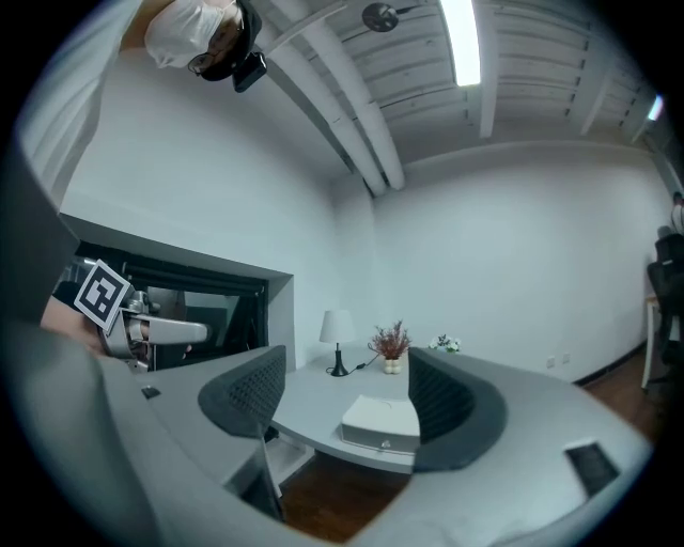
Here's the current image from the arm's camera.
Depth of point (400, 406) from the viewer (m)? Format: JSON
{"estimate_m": 0.357}
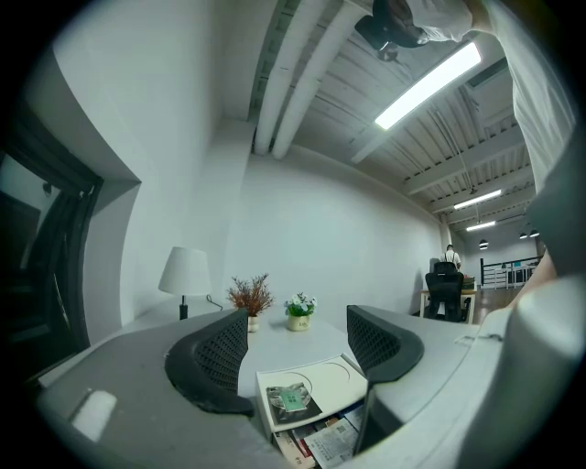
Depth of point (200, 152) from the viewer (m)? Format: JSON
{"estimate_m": 0.931}
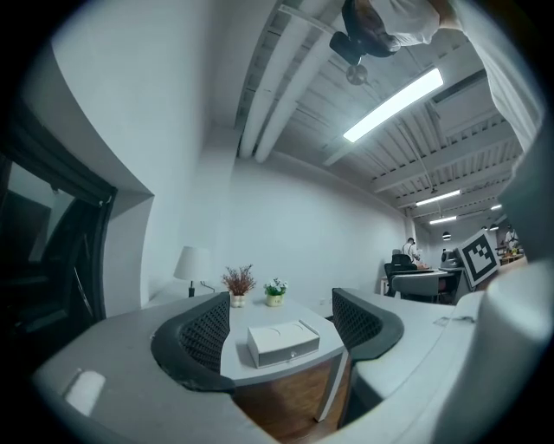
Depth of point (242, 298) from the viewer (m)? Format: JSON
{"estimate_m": 0.750}
